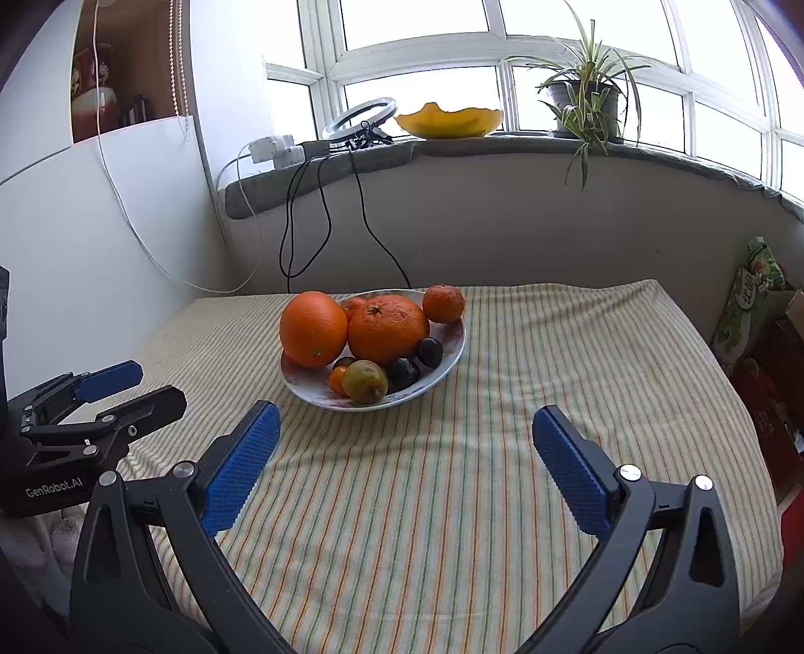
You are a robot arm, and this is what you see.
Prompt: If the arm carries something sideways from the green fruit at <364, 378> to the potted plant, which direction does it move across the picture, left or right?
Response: right

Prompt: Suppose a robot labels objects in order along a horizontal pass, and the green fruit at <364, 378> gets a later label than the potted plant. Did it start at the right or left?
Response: right

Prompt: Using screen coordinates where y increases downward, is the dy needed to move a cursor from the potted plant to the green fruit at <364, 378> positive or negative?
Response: positive

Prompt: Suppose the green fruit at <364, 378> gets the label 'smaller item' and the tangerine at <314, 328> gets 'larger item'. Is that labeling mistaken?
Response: no

